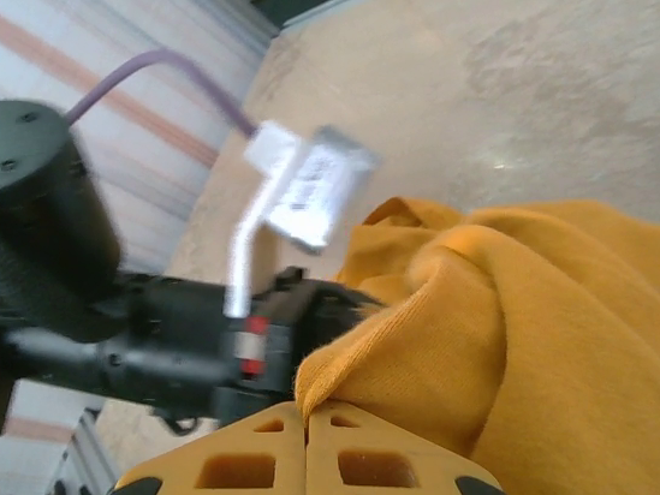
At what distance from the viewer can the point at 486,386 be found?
11.4 centimetres

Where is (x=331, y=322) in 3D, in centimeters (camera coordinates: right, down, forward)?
(0.0, 2.8, 17.6)

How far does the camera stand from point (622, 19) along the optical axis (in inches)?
14.02

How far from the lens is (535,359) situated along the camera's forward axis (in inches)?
4.59

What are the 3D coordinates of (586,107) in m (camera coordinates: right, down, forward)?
(0.183, -0.100, 0.347)

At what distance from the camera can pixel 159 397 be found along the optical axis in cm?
18.1

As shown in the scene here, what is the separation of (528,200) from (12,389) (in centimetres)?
33.3

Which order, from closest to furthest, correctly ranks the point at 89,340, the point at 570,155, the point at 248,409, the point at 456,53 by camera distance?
the point at 248,409 < the point at 89,340 < the point at 570,155 < the point at 456,53

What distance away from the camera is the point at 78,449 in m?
0.708

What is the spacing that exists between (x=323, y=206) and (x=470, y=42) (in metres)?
0.378

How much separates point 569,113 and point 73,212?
0.341 m

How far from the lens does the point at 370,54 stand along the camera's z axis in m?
0.579

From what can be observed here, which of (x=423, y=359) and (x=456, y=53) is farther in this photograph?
(x=456, y=53)

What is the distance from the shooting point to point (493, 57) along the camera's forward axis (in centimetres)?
43.2

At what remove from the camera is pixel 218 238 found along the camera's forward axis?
0.664m

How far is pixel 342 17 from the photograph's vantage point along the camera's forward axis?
677 millimetres

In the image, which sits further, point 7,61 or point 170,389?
point 7,61

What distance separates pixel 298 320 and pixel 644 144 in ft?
0.892

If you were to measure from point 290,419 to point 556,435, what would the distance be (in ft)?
0.225

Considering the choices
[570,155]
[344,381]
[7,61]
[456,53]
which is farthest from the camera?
[7,61]

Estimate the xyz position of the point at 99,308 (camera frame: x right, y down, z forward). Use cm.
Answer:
(-8.5, 2.2, 16.9)

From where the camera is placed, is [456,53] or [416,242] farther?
[456,53]

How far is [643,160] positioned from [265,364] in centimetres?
28.0
